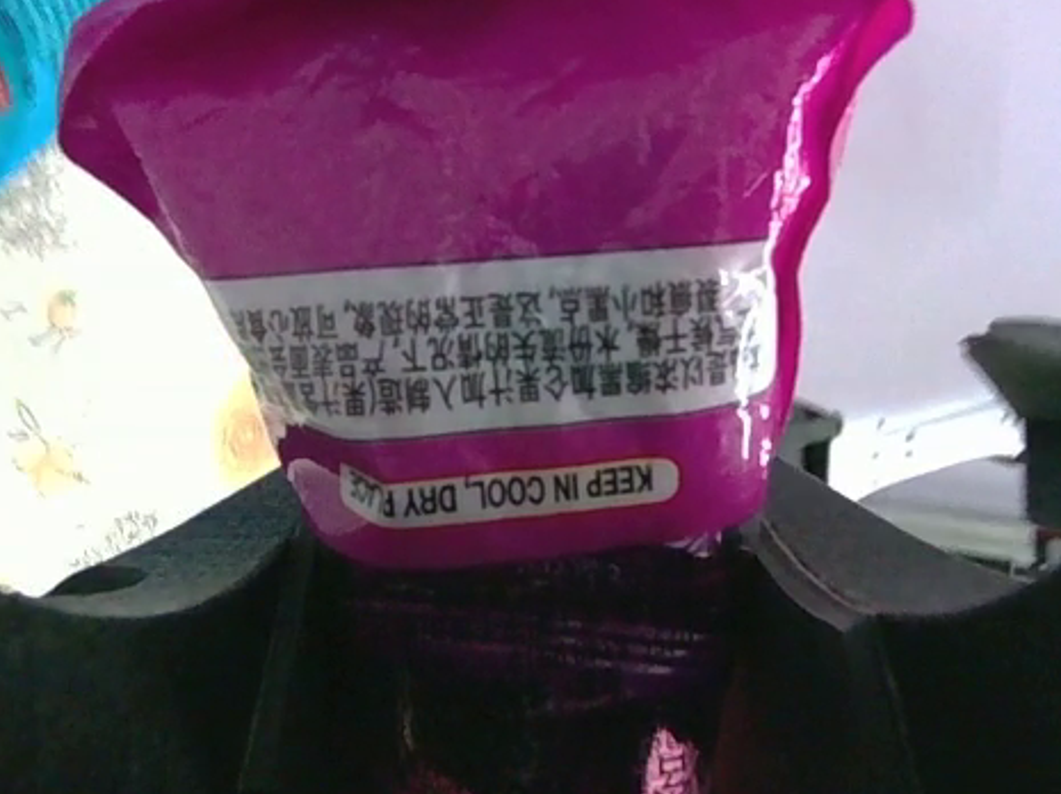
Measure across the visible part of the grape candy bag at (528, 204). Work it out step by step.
Real span ≈ 6.3 cm
Edges: (68, 62), (796, 288)
Span in the image = √((796 − 68)² + (288 − 62)²) = 762 px
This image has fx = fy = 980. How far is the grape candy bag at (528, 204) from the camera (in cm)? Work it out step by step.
Depth = focal length × real span / span in the image = 980 × 6.3 / 762 = 8.1 cm
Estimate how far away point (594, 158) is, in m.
0.078
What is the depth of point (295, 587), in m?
0.075
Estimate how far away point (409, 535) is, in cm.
8.5
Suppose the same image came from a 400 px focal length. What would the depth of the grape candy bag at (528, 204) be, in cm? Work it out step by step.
Depth = focal length × real span / span in the image = 400 × 6.3 / 762 = 3.3 cm
